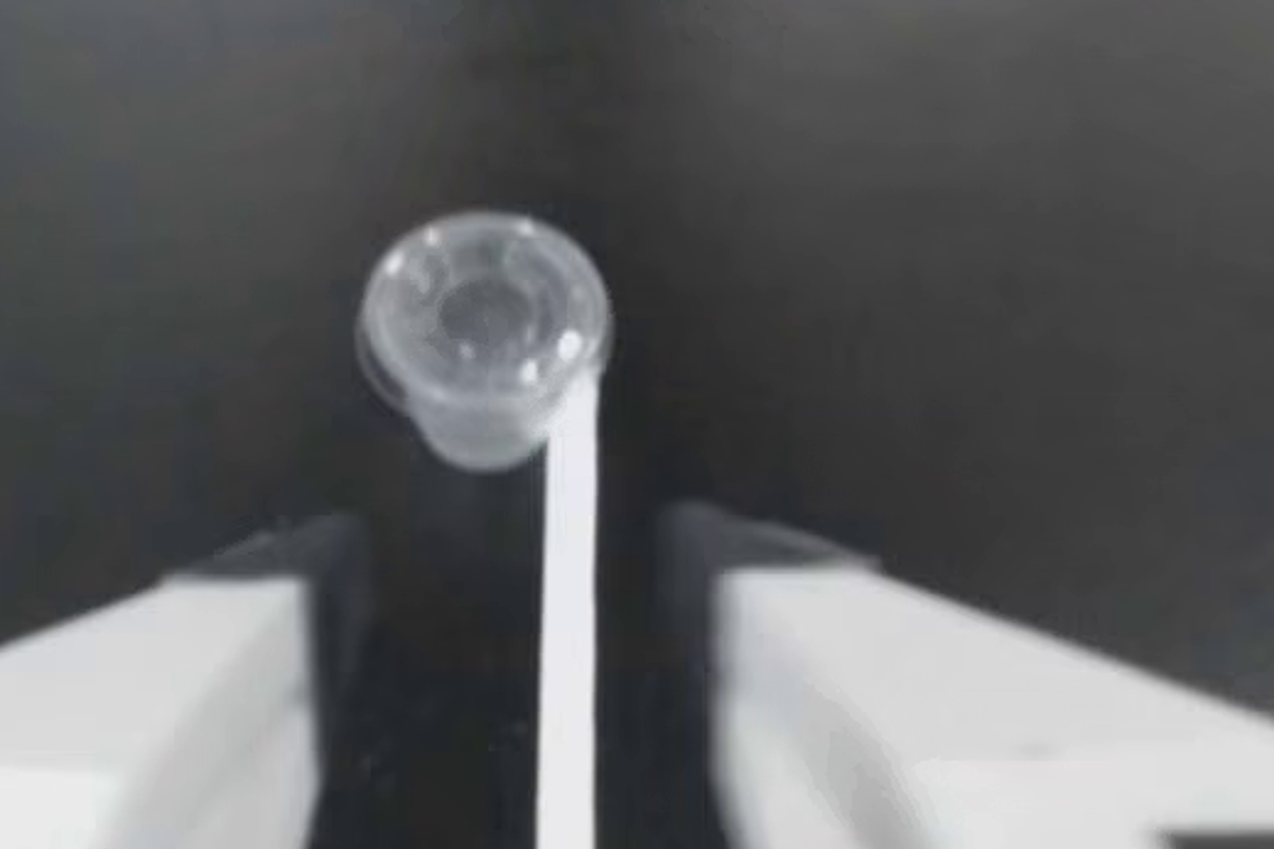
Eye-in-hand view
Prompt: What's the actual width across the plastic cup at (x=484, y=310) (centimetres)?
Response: Approx. 4.3 centimetres.

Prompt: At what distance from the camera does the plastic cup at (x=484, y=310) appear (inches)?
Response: Approx. 11.0 inches.

